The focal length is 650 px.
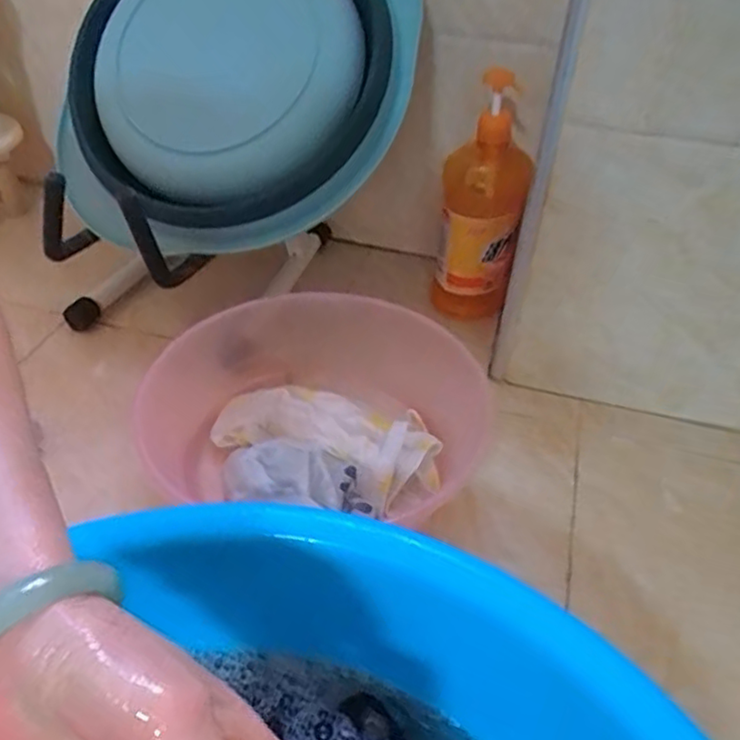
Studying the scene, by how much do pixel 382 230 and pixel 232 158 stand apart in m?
0.311

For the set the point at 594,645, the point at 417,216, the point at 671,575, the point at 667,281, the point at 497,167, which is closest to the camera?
the point at 594,645

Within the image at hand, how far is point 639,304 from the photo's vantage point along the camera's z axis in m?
0.632

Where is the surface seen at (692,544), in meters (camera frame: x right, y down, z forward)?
(0.278, 0.150, 0.562)

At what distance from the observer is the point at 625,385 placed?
0.684m

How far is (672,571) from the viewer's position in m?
0.542

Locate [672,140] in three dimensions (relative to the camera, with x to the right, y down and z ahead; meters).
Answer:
(0.242, -0.184, 0.522)

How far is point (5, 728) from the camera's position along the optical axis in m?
0.211

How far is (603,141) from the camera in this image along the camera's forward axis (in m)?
0.546

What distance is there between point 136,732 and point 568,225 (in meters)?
0.535

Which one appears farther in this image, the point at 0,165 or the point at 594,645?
the point at 0,165

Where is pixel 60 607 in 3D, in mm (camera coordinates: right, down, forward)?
(-100, 77, 211)

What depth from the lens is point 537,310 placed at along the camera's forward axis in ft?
2.204

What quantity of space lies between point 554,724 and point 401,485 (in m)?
0.262

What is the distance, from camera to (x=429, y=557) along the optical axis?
1.163 feet

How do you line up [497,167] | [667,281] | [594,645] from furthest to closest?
[497,167] → [667,281] → [594,645]

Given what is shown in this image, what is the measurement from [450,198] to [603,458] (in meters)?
0.340

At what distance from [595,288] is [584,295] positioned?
0.045 feet

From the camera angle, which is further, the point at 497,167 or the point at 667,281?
the point at 497,167

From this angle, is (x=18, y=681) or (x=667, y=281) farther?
(x=667, y=281)

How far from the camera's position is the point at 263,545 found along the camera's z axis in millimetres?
363

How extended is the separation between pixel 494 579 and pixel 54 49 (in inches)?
35.13

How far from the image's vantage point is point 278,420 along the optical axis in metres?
0.615
